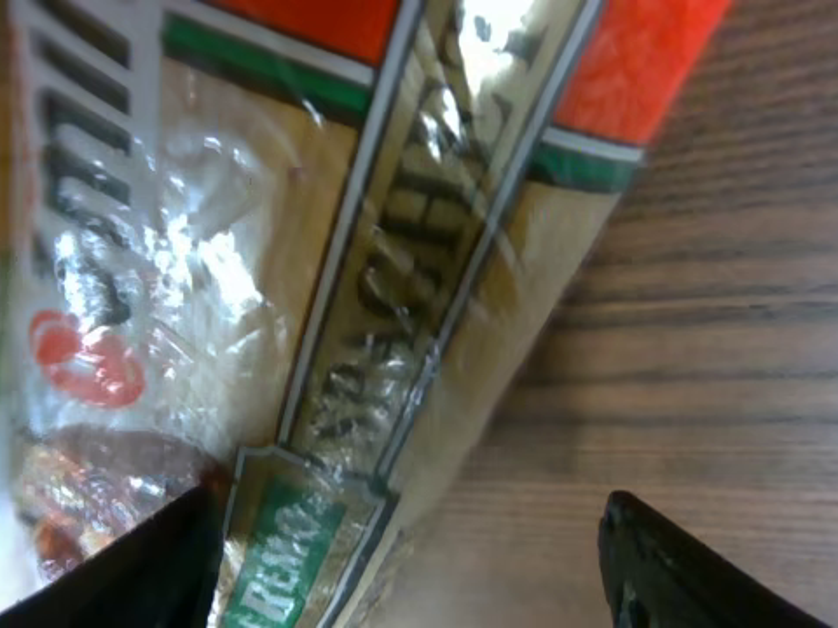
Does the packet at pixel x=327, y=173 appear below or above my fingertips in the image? above
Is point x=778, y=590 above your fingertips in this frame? no
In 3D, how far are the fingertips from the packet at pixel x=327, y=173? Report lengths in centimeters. 6.1
